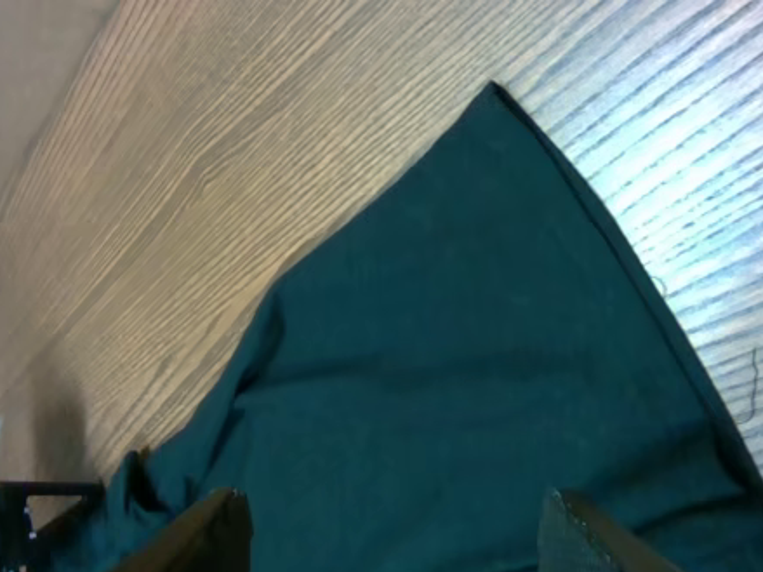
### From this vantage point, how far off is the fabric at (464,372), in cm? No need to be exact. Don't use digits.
Thirty centimetres.

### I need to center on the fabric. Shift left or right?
Right.

